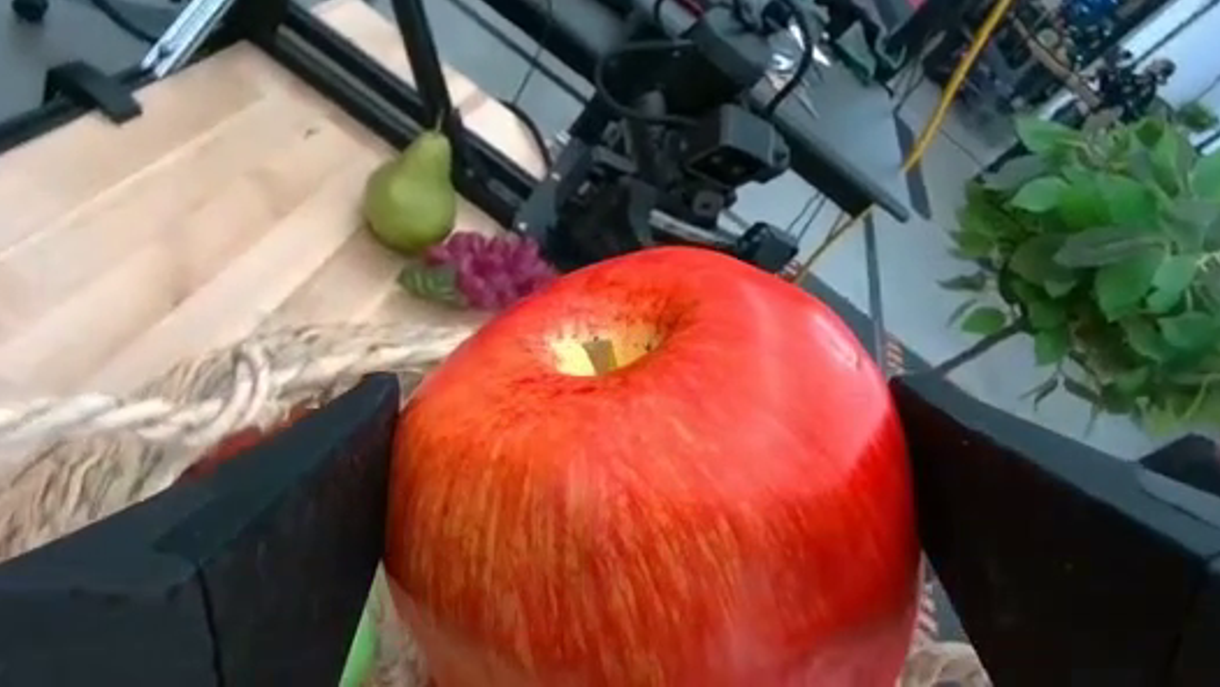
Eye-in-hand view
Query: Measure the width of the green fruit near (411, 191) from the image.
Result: 7.0 centimeters.
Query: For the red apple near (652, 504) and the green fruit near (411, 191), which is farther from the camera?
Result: The green fruit.
